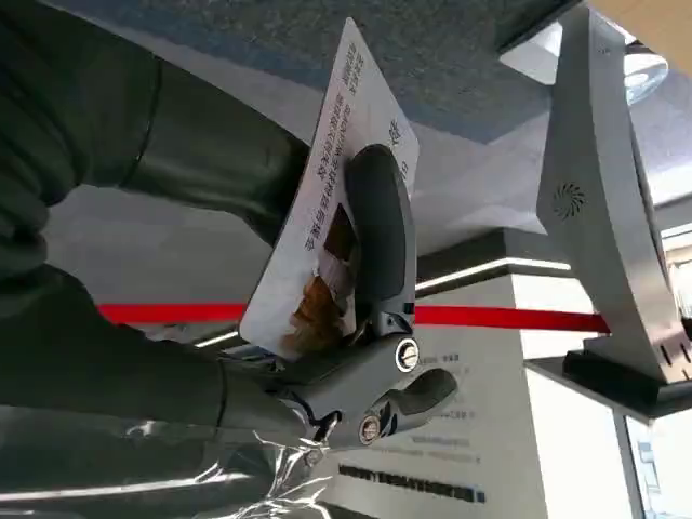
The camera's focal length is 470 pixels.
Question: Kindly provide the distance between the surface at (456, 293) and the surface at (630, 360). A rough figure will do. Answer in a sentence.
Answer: I get 2.5 m.

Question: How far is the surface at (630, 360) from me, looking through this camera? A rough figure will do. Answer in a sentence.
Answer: It's 1.0 m away.

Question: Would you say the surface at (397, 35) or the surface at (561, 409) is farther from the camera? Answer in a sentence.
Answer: The surface at (561, 409) is farther.

